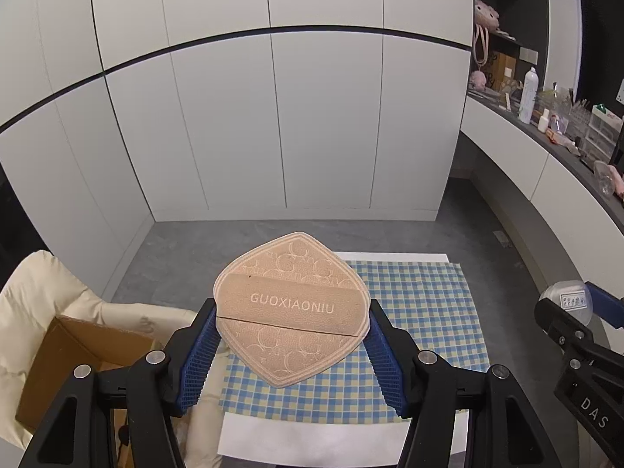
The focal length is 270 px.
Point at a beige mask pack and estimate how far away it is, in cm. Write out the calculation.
Pixel: (292, 306)
Endpoints: (234, 352), (346, 264)
Span in pixels = sqrt((346 - 234)^2 + (352 - 264)^2) = 142 px
Real span: about 6.0 cm
Distance from the camera = focal length * real span / span in pixels = 270 * 6.0 / 142 = 11.4 cm
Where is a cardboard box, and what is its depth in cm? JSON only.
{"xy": [69, 344], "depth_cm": 43.1}
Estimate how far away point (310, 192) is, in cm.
142.9
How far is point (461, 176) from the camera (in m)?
1.845
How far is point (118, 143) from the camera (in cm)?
122.4
